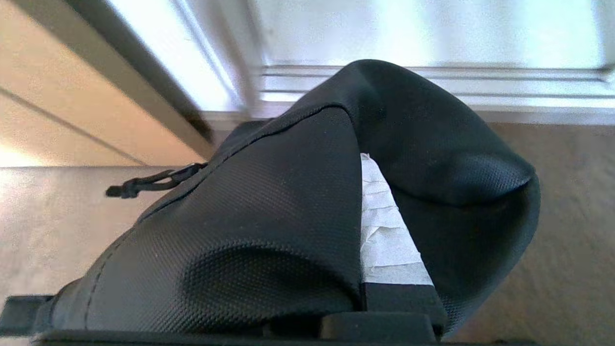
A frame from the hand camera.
Estimate depth: the surface at [539, 85]. Answer in inches. Roughly is fine. Answer in a sentence.
Along the camera's viewing axis, the surface at [539, 85] is 26 in out.
What's the camera's distance to the surface at [132, 71]? Answer in inches. Roughly is fine. Answer in a sentence.
The distance between the lens and the surface at [132, 71] is 16 in.
which of the surface at [21, 164] and the surface at [92, 37] does the camera see from farther away
Answer in a sentence.
From the camera's viewpoint, the farther of the surface at [21, 164] and the surface at [92, 37] is the surface at [21, 164].
what depth is the surface at [33, 162] at
Answer in inches. Roughly is fine. Answer in a sentence.
The camera is separated from the surface at [33, 162] by 28 in.
how far away is the surface at [24, 250] from the camera in this shot
Answer in inches. Roughly is fine. Answer in a sentence.
From the viewpoint of this photo, the surface at [24, 250] is 28 in away.
What is the Euclidean distance between the surface at [539, 85] and the surface at [92, 37]? Answer in inches. Roughly is fine. Answer in a sentence.
Between the surface at [539, 85] and the surface at [92, 37], the distance is 31 in.
What's the camera's distance to the surface at [257, 59]? Answer in inches. Roughly is fine. Answer in a sentence.
The depth of the surface at [257, 59] is 25 in.
